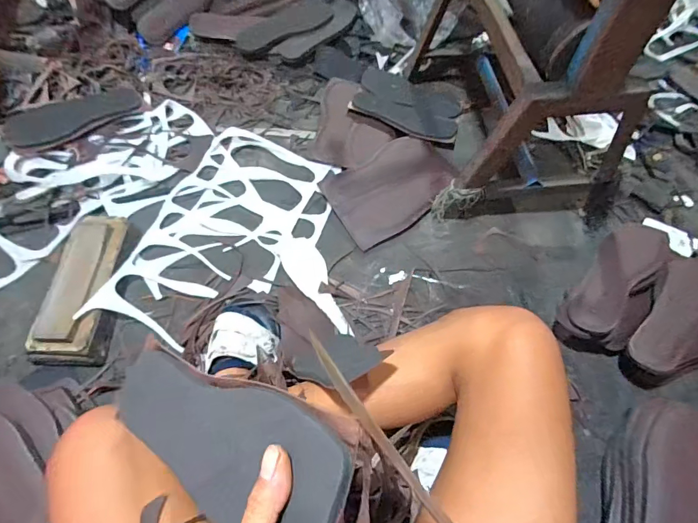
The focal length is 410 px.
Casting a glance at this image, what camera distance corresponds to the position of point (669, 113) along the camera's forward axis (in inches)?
37.46

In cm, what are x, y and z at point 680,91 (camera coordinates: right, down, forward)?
(82.8, -42.5, 99.1)

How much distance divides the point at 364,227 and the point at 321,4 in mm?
647

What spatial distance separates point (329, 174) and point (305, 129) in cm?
15.9

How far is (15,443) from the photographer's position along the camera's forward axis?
1.651 feet

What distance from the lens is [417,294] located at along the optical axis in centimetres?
70.4

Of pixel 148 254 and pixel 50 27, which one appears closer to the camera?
pixel 148 254

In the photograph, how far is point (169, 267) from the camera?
2.343 ft

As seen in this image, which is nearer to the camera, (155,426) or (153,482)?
(155,426)

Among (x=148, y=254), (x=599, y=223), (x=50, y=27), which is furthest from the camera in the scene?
(x=50, y=27)

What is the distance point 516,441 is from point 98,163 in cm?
86.1

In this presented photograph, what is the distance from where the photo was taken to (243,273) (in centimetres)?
72.0

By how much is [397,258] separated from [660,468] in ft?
1.542

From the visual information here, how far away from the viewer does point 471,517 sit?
1.226 feet

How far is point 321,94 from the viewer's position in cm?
95.6

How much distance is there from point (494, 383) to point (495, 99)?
709 mm

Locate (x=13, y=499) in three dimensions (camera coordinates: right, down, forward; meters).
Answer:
(-0.384, 0.272, 0.481)

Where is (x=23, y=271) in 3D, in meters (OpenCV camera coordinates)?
(-0.549, 0.018, 0.710)

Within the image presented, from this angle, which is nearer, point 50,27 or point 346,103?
point 346,103

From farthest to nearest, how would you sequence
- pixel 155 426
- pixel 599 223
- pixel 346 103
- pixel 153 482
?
pixel 346 103, pixel 599 223, pixel 153 482, pixel 155 426

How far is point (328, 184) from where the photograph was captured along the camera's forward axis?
814 millimetres

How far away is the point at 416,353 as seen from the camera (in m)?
0.440

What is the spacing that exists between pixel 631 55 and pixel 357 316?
0.532m
